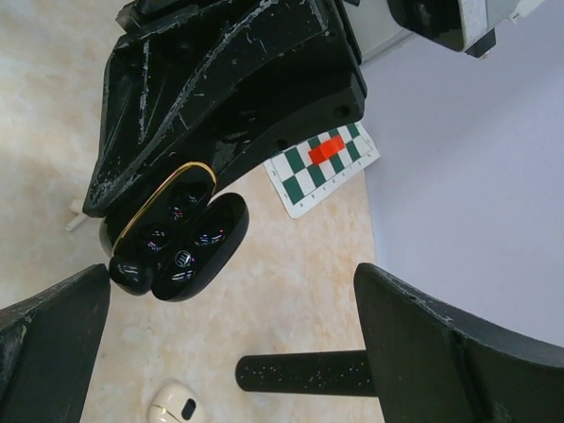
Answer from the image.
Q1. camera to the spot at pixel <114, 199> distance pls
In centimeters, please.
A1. The depth is 15.8 cm.

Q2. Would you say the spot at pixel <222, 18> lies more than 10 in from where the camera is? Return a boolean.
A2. false

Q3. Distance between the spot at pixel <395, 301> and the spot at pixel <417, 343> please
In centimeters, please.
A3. Around 1.6 cm, point to point.

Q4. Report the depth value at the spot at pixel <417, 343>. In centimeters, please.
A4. It's about 10.2 cm away.

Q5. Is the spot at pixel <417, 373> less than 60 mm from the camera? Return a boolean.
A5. false

